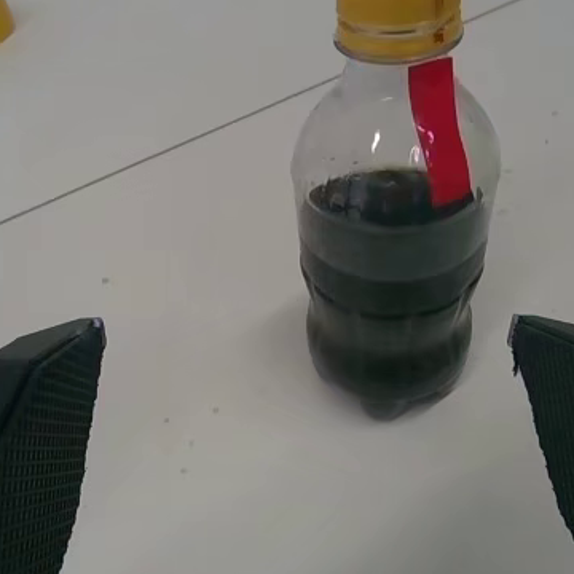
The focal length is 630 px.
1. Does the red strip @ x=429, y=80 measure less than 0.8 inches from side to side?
yep
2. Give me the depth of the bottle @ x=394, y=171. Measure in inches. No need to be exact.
6 inches
